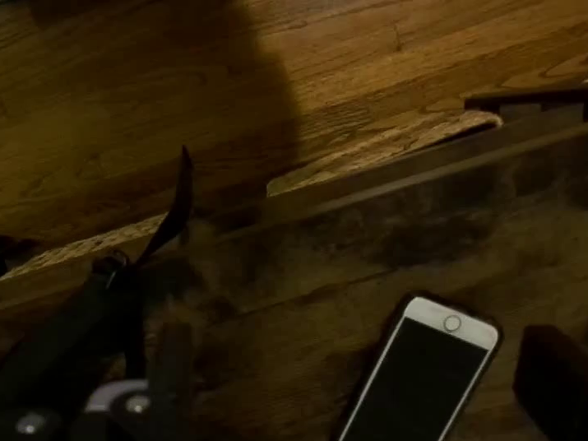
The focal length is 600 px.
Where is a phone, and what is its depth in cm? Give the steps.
Position in the image: (414, 387)
Edges: (365, 375), (455, 420)
Span in pixels = sqrt((455 - 365)^2 + (420 - 375)^2) = 101 px
True span: about 6.8 cm
Distance from the camera = focal length * true span / span in pixels = 600 * 6.8 / 101 = 40.4 cm
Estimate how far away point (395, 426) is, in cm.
40.7
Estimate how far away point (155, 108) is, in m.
1.095
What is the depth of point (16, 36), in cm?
106.8
